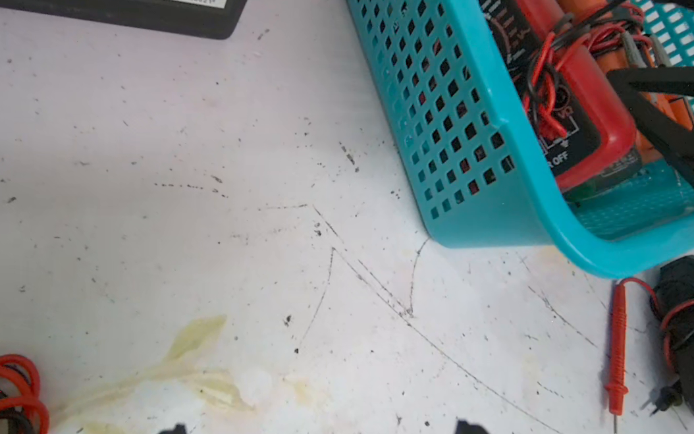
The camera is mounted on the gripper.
the surface at 359,257 depth estimate ... 242 mm
which farther the surface at 643,407 or the surface at 598,159 ... the surface at 643,407
distance from camera to the surface at 598,106 ... 224 mm
straight-line distance the surface at 114,433 to the surface at 598,106 ... 254 mm
line length the surface at 467,87 to the surface at 643,407 ... 247 mm
3D dist the surface at 598,159 to the surface at 359,257 ... 128 mm
camera depth of the surface at 467,87 ... 199 mm
